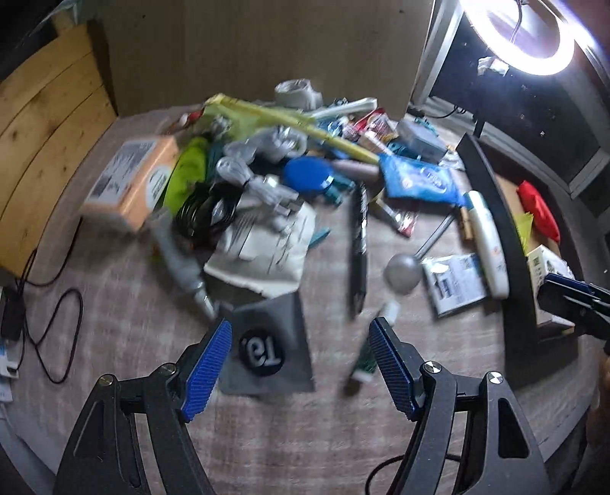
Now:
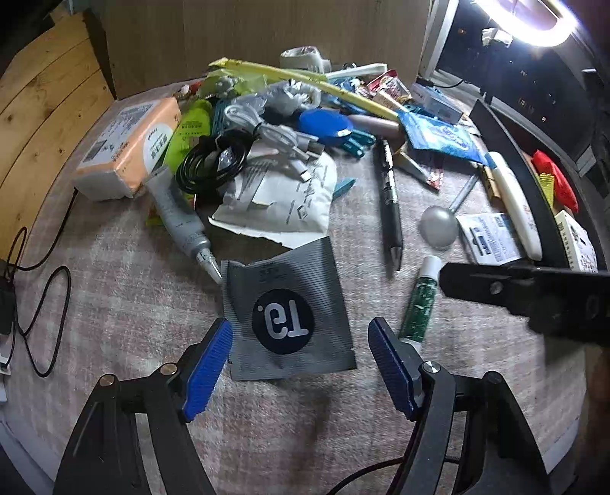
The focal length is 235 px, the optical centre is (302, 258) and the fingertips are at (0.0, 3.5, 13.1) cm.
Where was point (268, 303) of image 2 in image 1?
[251, 337]
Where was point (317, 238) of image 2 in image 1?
[290, 290]
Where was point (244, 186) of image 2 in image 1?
[234, 238]
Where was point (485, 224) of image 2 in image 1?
[452, 267]
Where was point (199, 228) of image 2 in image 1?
[196, 271]
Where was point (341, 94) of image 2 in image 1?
[326, 139]
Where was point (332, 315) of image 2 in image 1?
[298, 351]
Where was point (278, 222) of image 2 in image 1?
[260, 272]
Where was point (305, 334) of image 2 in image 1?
[278, 363]
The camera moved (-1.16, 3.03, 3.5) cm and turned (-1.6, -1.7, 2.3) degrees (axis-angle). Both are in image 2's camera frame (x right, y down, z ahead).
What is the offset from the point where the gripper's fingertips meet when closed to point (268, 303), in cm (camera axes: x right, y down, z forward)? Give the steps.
In image 1: (251, 337)
Lens distortion: too large to triangulate
Estimated depth ~ 13.0 cm
Right of the camera = (x - centre x) * depth / focal length = (268 - 302) * 13.0 / 235 = -1.9 cm
Down from the camera = (y - centre y) * depth / focal length = (303 - 258) * 13.0 / 235 = 2.5 cm
From the fingertips = (right, down, depth) - fingertips = (-1.9, 2.5, 13.0) - (0.0, 3.5, 13.1) = (-1.9, -1.0, -0.1) cm
Is that point where the fingertips would close? yes
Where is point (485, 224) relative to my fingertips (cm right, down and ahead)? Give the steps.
In image 1: (452, 267)
Lens distortion: too large to triangulate
Estimated depth ~ 17.3 cm
Right of the camera ~ 17.6 cm
Down from the camera ~ -3.3 cm
From the fingertips = (right, down, depth) - fingertips = (17.6, -3.3, 17.3) - (0.0, 3.5, 13.1) = (17.6, -6.8, 4.2) cm
Is that point where the fingertips would close? no
